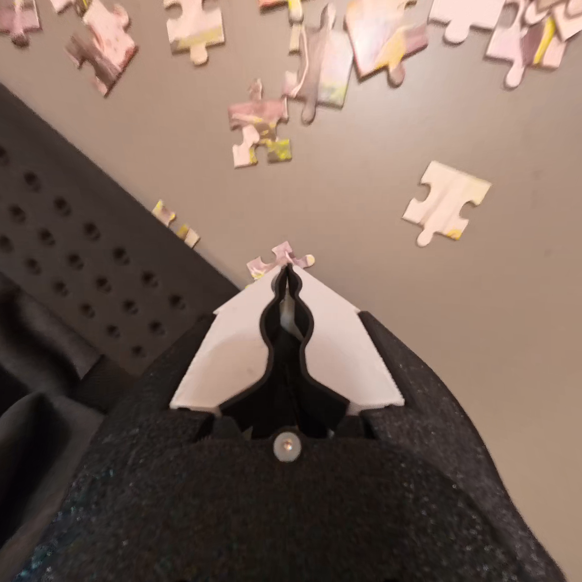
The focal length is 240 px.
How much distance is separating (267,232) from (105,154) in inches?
4.42

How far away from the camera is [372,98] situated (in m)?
0.129

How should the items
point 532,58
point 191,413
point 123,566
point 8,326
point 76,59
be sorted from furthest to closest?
1. point 8,326
2. point 76,59
3. point 532,58
4. point 191,413
5. point 123,566

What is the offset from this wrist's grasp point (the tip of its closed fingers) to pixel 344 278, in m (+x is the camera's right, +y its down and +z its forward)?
(0.034, 0.007, 0.001)

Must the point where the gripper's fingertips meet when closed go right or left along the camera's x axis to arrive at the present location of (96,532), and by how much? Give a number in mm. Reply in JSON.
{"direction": "left", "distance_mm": 32}

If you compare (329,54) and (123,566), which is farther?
(329,54)

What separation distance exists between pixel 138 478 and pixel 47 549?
0.016 m

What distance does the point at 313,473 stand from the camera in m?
0.047

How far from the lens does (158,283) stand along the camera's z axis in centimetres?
14.9

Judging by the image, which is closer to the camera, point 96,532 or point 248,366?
point 96,532

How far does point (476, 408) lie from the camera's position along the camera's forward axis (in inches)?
6.38

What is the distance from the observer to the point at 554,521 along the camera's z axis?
0.173m

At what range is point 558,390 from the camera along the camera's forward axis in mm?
152

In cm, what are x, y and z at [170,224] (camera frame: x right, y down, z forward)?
(-7.9, -4.3, 16.0)

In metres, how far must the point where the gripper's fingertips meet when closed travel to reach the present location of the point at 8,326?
0.239

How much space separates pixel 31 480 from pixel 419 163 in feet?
1.151

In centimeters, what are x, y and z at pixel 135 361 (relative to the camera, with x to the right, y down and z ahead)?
(-10.5, 4.8, 16.5)

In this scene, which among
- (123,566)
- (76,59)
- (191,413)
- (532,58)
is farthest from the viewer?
(76,59)

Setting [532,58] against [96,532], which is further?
[532,58]

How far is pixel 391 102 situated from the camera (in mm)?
128

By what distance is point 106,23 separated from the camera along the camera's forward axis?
135 millimetres

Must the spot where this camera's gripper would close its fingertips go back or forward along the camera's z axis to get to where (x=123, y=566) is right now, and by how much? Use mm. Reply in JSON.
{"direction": "back", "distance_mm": 115}

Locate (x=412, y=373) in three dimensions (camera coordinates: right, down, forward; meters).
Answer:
(0.036, 0.024, 0.072)

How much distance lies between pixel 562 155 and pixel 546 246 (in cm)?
4.6

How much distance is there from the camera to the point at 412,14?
0.386 ft

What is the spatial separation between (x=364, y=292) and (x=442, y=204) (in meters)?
0.065

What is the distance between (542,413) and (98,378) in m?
0.342
